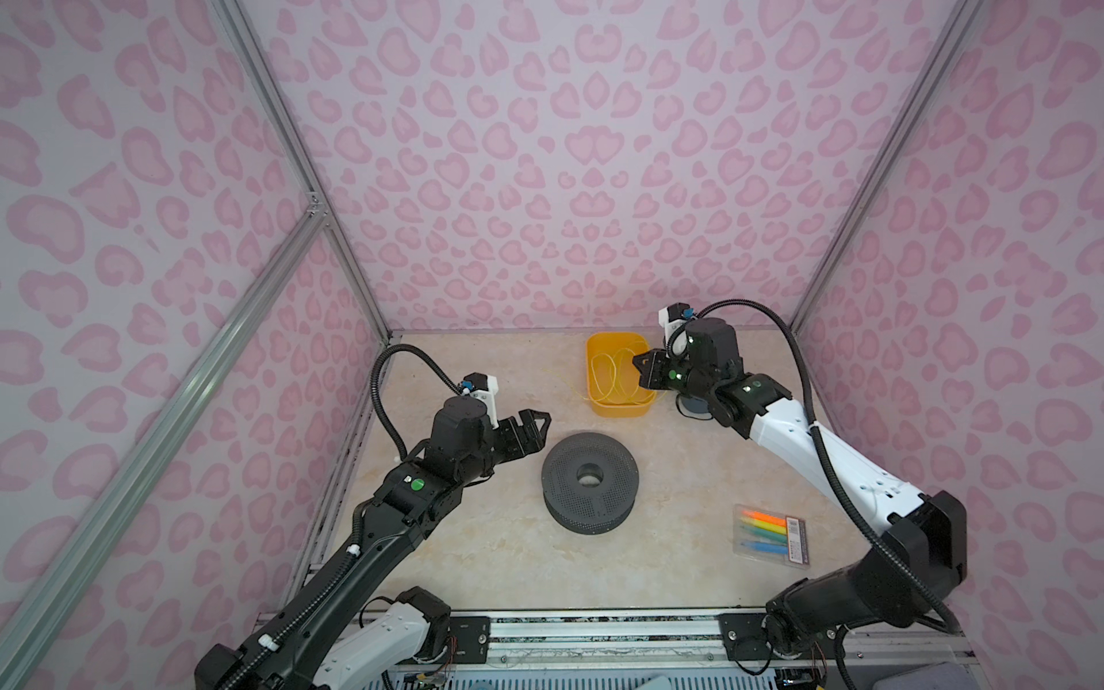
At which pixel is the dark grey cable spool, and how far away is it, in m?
(589, 487), 0.862 m
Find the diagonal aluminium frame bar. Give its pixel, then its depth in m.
(132, 465), 0.537 m
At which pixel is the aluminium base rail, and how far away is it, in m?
(638, 635), 0.763 m
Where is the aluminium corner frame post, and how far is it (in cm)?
(275, 105), 78.7 cm
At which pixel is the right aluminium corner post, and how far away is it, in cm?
(965, 14), 70.0 cm
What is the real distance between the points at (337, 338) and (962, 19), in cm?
135.1
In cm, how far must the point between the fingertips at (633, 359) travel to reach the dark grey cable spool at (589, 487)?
27.4
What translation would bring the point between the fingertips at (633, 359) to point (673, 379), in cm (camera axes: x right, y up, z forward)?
4.5, -3.3, -11.8
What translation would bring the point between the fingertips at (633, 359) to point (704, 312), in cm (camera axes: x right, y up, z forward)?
9.7, 7.5, -10.9
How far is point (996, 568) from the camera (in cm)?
69.8
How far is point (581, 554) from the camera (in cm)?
84.6
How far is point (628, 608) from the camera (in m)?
0.79
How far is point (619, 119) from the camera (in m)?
0.85
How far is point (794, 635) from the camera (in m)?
0.65
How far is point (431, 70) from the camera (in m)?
0.79
